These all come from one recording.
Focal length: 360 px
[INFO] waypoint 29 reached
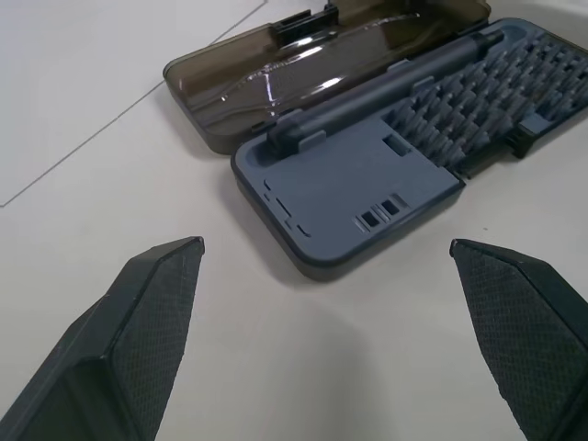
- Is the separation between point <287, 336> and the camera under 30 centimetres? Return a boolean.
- true
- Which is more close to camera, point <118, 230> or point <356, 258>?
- Point <356, 258> is nearer.
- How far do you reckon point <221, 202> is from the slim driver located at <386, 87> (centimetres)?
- About 10.0 centimetres.
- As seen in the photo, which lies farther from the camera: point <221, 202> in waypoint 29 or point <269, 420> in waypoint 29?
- Probably point <221, 202> in waypoint 29.
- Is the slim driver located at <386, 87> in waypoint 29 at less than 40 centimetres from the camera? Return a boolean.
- true
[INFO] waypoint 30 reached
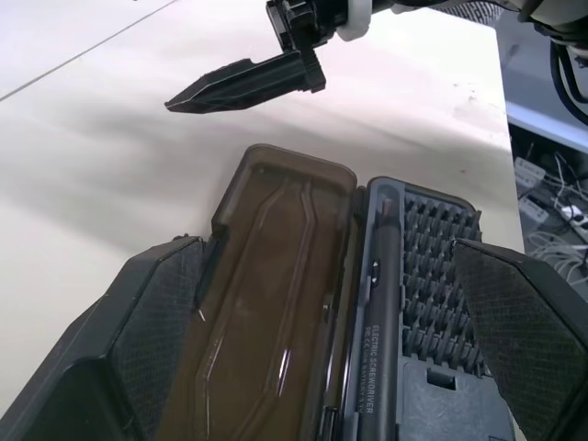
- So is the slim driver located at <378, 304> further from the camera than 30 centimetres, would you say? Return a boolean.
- false
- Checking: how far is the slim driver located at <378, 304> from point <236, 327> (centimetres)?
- Around 7.2 centimetres, point to point.
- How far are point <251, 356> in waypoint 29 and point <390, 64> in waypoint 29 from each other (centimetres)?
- 18.0 centimetres
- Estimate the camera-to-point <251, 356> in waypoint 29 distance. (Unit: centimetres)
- 13.0 centimetres, roughly.
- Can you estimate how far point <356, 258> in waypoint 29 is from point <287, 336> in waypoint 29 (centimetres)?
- Just about 4.0 centimetres.
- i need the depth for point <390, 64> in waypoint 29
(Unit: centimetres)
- 21.4 centimetres.
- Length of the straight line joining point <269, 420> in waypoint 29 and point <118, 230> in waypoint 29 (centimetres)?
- Around 10.7 centimetres.
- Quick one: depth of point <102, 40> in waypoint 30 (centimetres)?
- I'd estimate 33.9 centimetres.
